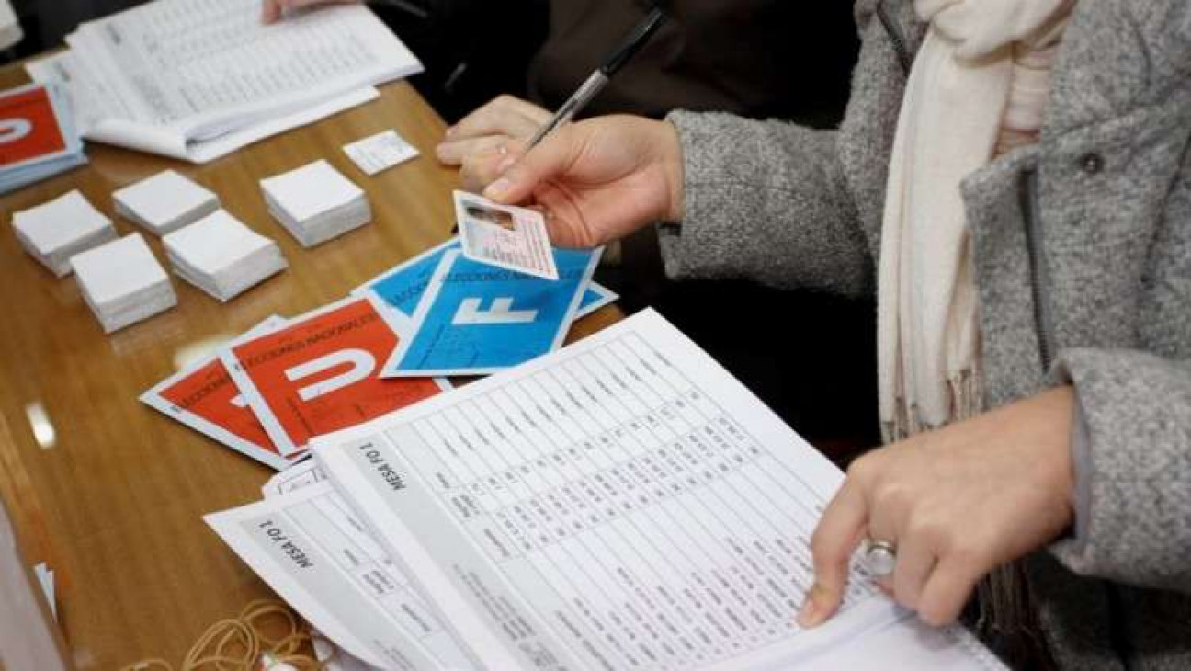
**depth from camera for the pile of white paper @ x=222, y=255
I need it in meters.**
1.197 meters or so.

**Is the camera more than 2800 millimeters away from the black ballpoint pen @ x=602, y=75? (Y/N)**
N

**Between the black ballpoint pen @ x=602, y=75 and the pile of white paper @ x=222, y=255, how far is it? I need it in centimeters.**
My estimate is 28.1 centimeters.

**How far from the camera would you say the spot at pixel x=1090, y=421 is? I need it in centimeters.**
90.1 centimeters, roughly.

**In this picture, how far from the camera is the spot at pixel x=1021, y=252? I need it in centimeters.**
Roughly 103.8 centimeters.

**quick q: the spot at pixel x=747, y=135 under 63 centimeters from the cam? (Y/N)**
N

